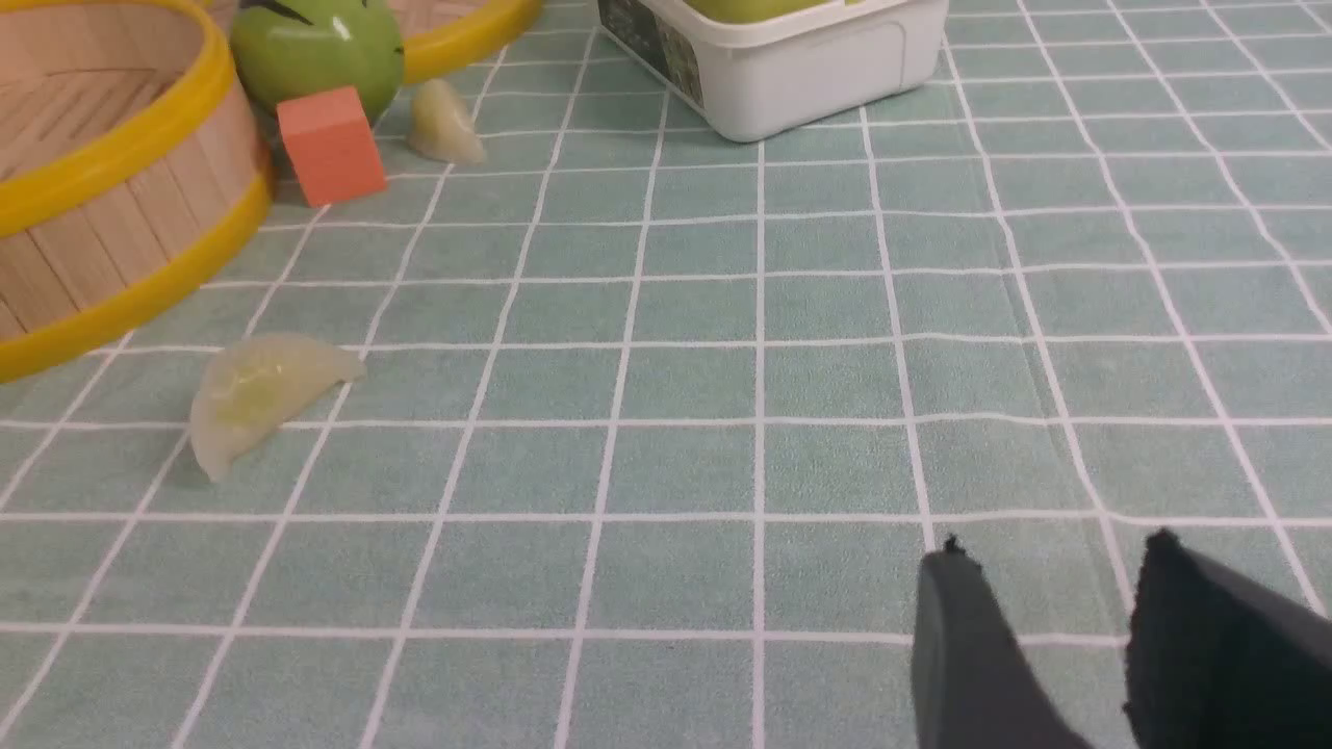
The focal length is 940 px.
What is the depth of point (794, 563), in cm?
26.5
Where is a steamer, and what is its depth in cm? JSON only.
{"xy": [135, 240], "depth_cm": 35.5}
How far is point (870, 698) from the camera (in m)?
0.234
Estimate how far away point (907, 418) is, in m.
0.303
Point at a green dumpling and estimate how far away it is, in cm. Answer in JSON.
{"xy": [259, 391], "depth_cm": 30.9}
